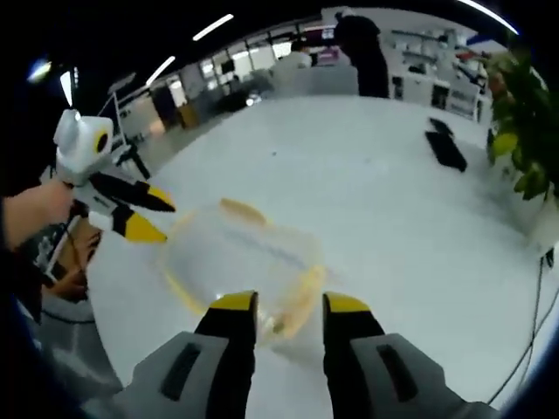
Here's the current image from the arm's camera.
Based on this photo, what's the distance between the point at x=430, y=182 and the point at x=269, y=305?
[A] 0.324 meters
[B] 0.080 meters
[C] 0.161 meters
A
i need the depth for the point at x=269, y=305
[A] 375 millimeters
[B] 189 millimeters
B
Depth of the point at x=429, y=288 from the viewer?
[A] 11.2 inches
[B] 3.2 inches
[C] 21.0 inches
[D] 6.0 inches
D
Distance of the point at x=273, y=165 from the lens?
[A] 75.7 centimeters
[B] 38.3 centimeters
B
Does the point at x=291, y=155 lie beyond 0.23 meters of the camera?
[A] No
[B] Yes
B
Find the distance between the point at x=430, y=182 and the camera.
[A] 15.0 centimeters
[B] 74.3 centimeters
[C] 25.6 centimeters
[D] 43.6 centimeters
C
